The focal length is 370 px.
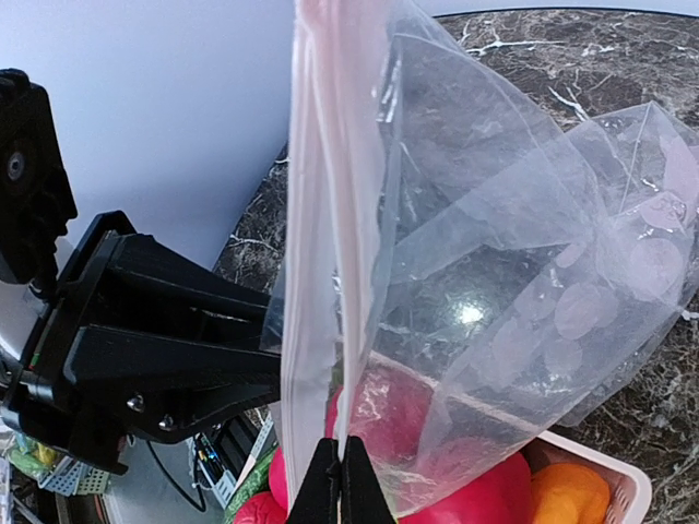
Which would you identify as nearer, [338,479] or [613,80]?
[338,479]

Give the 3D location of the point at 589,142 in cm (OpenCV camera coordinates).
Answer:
(24.9, -12.0, 30.3)

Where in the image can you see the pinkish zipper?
(312, 218)

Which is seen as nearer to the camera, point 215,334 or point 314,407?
point 314,407

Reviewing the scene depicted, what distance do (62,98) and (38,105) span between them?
573mm

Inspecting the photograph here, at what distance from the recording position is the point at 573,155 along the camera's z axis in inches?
12.18

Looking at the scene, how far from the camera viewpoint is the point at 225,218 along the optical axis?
0.69 meters

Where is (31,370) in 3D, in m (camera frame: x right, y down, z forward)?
(-0.102, 0.036, 0.091)

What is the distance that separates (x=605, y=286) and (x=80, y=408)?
33.6 centimetres

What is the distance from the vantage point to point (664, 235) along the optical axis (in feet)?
0.76

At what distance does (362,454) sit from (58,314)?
4.40 inches

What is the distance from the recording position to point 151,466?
56.4 cm

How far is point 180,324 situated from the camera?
0.464ft

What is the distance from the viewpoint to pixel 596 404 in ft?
0.74

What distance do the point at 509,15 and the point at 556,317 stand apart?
0.46 meters

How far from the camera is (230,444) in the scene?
0.46 m

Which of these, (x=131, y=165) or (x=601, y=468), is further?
(x=131, y=165)

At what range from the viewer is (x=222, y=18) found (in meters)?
0.57
